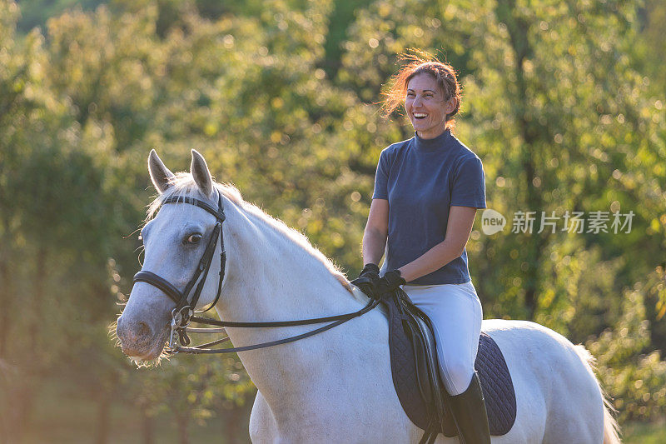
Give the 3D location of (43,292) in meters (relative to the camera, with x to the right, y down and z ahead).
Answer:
(-6.93, 1.69, 34.66)

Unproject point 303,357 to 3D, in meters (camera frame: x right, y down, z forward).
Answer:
(-0.15, 0.69, 7.35)

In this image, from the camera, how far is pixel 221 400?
28328 mm

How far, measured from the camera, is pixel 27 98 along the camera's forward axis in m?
31.1

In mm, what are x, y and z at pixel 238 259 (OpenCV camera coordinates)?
(-467, 185, 7152)

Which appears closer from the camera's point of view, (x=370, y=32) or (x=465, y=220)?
(x=465, y=220)

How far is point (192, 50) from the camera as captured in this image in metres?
62.2

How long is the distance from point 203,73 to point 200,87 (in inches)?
209

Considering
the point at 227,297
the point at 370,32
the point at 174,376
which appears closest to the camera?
the point at 227,297

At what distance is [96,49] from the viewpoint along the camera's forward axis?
46.7m

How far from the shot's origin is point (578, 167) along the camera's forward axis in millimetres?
26484

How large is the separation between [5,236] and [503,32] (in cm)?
1238

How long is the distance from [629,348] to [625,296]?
2.63 meters

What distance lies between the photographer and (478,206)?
8094mm

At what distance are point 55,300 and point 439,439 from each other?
2796 centimetres

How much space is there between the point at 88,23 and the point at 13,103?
673 inches

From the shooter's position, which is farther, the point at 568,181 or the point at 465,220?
the point at 568,181

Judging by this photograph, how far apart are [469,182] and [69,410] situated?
4619 cm

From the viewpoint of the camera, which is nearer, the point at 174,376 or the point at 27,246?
the point at 174,376

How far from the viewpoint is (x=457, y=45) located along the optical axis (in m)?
29.2

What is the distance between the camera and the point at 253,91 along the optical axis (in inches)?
1303

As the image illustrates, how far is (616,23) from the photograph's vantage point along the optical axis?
2642 cm

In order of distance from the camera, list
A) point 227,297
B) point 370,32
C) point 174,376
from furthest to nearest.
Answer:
point 370,32, point 174,376, point 227,297
